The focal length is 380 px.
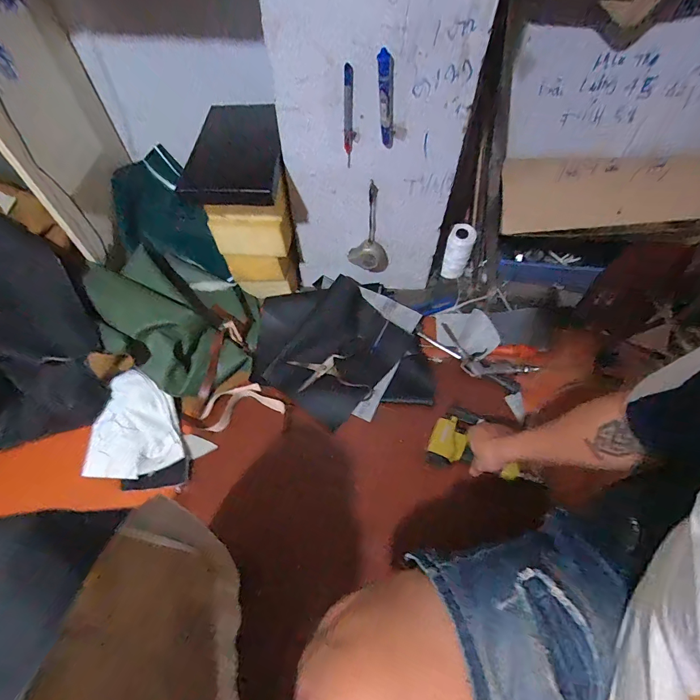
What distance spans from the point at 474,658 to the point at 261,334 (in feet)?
2.334

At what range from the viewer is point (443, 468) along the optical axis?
0.720 meters

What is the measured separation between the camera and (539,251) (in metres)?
0.973

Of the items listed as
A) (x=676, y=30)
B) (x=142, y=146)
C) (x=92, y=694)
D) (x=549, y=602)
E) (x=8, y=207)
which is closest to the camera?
(x=92, y=694)

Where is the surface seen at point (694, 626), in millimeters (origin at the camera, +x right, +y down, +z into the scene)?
(208, 168, 225)

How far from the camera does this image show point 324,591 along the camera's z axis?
0.640m

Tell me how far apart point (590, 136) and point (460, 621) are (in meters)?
0.960

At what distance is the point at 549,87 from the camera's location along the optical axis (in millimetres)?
755

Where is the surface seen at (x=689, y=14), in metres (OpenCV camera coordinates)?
(0.537, -0.530, 0.627)

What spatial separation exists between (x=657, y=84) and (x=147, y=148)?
1.061 meters

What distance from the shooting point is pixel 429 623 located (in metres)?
0.307

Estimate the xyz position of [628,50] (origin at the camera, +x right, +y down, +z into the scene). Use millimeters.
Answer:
(487, -522, 690)

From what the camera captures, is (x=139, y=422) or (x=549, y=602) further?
(x=139, y=422)

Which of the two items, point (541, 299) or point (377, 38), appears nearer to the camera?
point (377, 38)

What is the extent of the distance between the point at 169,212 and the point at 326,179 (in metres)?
0.413

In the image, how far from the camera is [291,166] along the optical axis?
72.0 cm

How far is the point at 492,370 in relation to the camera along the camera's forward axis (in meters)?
0.820

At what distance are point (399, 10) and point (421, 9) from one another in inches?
1.18

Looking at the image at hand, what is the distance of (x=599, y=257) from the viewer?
3.119 ft

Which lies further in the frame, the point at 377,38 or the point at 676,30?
the point at 676,30

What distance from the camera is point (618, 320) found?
842 millimetres

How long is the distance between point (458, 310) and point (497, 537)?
0.503m

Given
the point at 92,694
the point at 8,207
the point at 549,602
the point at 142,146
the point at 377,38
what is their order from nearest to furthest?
the point at 92,694, the point at 549,602, the point at 377,38, the point at 8,207, the point at 142,146
